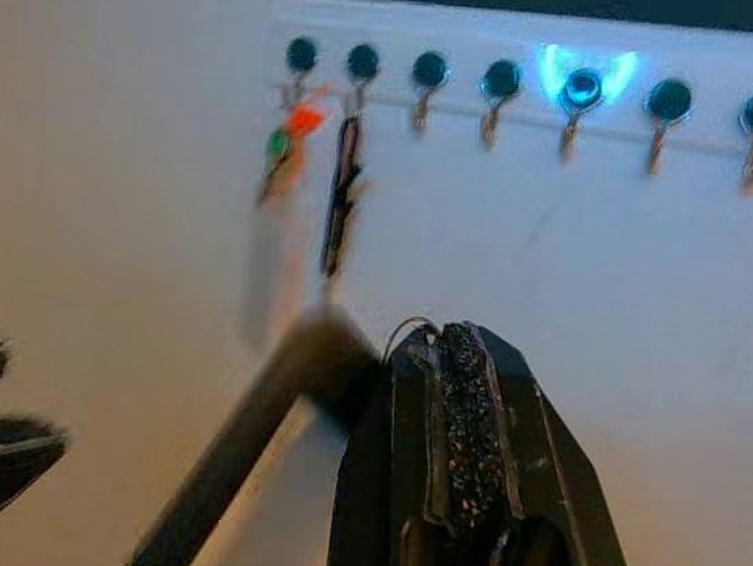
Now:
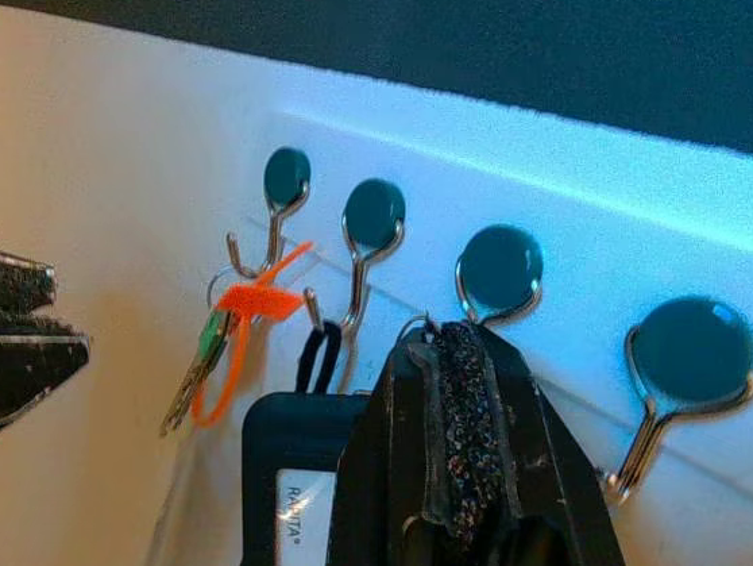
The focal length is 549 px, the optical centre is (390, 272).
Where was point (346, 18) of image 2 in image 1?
out of view
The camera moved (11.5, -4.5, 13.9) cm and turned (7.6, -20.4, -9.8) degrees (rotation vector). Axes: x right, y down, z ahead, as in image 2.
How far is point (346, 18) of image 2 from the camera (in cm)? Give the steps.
Same point in image 1: out of view, so can't triangulate
Depth ≈ 17.4 cm
